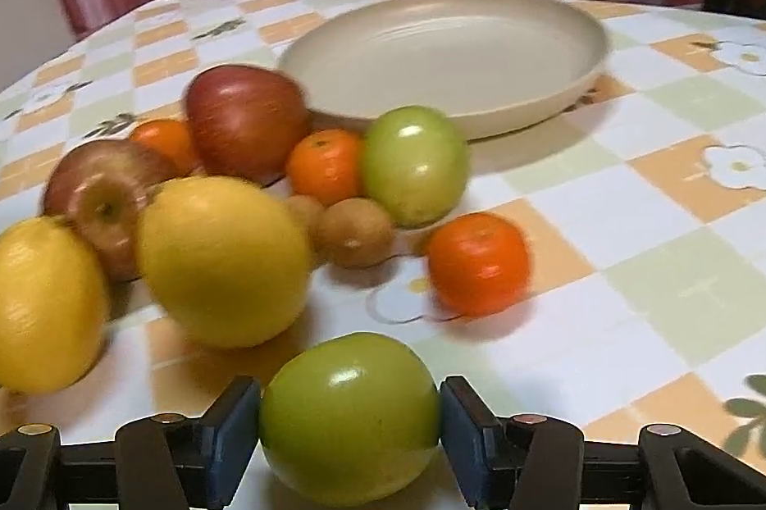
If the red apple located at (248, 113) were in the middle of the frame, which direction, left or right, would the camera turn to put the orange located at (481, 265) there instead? right
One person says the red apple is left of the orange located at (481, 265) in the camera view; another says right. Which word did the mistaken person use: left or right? right
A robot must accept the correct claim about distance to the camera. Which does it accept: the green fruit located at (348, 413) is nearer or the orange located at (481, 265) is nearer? the green fruit is nearer
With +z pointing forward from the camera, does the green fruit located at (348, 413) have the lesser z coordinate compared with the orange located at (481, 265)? yes
